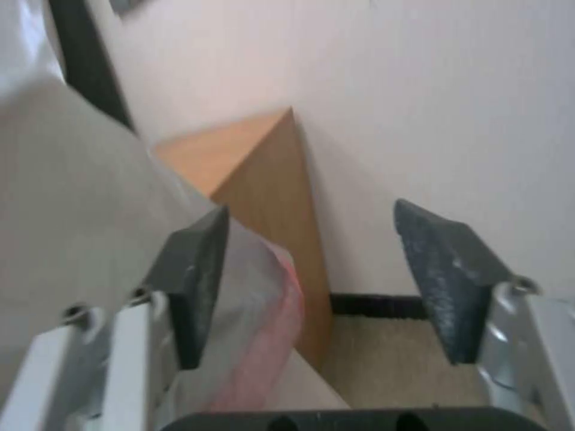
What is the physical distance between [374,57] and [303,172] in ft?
0.73

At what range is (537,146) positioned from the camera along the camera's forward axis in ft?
1.59

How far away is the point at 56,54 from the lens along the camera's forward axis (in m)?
0.64

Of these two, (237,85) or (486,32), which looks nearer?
(486,32)

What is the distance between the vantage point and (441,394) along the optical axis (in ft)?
1.85

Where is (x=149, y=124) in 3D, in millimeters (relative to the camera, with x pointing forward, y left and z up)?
(771, 371, 178)

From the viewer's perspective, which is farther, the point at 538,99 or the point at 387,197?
the point at 387,197

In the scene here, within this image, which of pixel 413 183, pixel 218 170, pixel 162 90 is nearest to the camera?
pixel 218 170

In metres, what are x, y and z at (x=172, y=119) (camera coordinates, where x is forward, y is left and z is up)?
(0.735, 0.294, 0.180)

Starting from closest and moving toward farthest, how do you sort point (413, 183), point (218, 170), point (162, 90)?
point (218, 170)
point (413, 183)
point (162, 90)

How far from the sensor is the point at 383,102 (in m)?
0.55

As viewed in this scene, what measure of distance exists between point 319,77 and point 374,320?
466mm

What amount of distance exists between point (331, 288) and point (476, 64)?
48.8 cm

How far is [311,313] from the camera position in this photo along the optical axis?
642mm

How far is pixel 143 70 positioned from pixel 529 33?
0.78m

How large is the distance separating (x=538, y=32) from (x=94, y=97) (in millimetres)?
927

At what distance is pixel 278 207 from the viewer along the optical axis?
53.1 cm

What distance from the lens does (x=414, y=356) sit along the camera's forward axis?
2.087 feet

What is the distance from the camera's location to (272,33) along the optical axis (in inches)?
22.37

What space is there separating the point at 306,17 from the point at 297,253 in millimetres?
341

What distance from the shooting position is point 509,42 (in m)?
0.45

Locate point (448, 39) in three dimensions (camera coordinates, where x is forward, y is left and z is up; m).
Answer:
(0.473, -0.263, 0.216)

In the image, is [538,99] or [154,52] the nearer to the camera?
[538,99]
